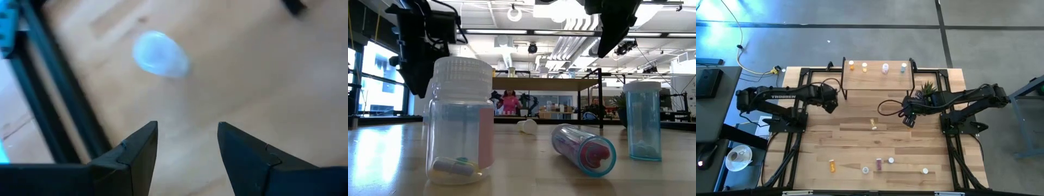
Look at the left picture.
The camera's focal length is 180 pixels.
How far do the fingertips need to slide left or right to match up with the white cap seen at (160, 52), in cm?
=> left 3
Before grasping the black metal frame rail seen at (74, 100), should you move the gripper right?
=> no
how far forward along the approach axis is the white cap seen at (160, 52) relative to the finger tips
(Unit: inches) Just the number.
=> 4
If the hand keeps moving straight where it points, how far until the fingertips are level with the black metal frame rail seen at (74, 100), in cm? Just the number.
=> 11
